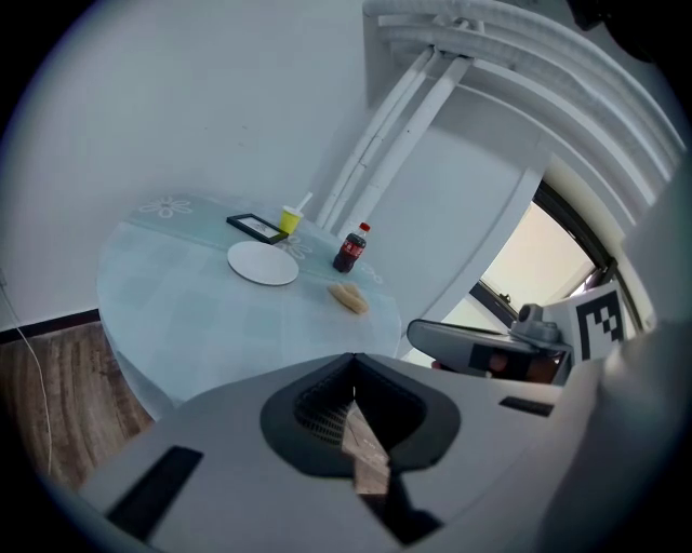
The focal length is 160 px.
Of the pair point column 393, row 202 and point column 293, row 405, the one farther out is point column 393, row 202.
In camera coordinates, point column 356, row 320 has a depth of 34.6 cm.
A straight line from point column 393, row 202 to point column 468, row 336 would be 87.4 cm long.
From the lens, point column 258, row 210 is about 56.7 cm away.
